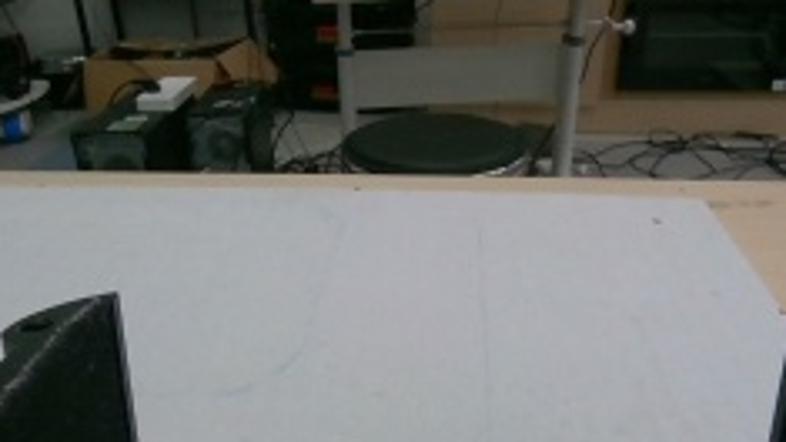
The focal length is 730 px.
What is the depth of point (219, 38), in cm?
303.3
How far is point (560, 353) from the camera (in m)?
0.281
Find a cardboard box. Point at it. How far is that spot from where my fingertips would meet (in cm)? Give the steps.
Where the fingertips would meet: at (432, 351), depth ≈ 11.2 cm
Cardboard box: at (225, 61), depth ≈ 252.9 cm
Forward = object depth - fingertip depth = 252.9 - 11.2 = 241.7 cm
Right of the fingertips ≈ -52.5 cm
Down from the fingertips ≈ -83.2 cm
Straight-line distance = √(forward² + right² + down²) = √(241.7² + (-52.5)² + (-83.2)²) = 261.0 cm
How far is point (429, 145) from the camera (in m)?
1.213
